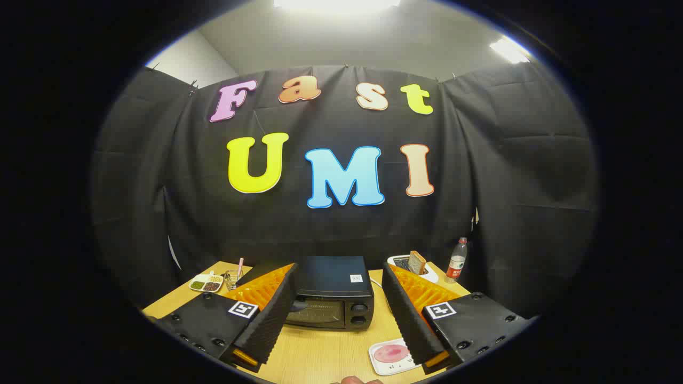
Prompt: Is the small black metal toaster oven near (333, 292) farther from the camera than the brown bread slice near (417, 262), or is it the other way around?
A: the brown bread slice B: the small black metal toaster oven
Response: A: the brown bread slice

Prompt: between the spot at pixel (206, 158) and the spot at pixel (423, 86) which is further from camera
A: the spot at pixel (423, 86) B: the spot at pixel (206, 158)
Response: A: the spot at pixel (423, 86)

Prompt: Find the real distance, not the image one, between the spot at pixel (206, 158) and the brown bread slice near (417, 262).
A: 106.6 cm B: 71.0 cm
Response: A: 106.6 cm

